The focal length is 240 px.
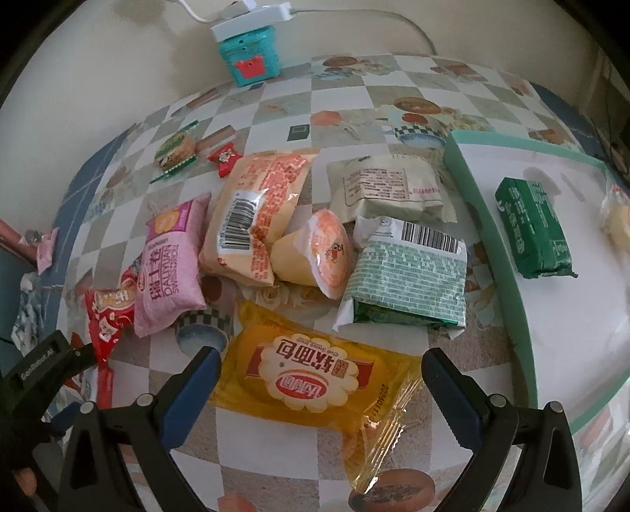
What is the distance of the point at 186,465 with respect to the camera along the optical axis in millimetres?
116

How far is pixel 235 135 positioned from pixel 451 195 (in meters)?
0.223

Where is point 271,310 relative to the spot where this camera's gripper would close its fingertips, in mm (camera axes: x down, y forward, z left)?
(-16, 18, 31)

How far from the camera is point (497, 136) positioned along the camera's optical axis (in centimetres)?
13.7

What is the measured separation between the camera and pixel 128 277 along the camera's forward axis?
151mm

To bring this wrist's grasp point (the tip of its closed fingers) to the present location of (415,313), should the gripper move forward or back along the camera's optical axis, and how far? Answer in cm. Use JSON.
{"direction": "back", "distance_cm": 2.0}

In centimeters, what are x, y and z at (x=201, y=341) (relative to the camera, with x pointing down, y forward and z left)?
(4.4, 14.8, 8.1)

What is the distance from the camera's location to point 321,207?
6.59 inches

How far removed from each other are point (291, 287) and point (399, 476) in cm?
13.7

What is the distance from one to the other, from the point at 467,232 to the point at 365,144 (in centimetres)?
11.3

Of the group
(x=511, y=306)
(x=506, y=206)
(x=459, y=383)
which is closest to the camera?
(x=459, y=383)

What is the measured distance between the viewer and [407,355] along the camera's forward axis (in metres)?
0.122

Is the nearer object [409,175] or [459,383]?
[459,383]

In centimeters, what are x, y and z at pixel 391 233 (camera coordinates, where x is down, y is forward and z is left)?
(-2.3, 12.3, -3.8)

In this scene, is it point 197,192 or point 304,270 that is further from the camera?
point 197,192

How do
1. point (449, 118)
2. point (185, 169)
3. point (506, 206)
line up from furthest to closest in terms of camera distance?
point (185, 169) > point (449, 118) > point (506, 206)

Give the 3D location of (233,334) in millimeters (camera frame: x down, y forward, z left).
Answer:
(36, 146, 55)

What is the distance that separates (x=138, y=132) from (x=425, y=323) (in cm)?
53.7

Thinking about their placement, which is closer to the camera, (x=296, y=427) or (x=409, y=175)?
(x=296, y=427)

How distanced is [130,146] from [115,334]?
14.57 inches

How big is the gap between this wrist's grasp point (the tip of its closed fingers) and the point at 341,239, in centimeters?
6.1

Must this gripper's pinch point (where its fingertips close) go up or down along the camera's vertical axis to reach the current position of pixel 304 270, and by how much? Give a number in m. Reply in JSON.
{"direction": "up", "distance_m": 0.040}

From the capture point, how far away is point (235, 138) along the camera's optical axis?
21.7 cm

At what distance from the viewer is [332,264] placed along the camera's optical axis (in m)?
0.127

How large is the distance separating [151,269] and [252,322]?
0.251ft

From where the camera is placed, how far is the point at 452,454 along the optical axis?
9.9cm

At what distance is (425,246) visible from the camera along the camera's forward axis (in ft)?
0.390
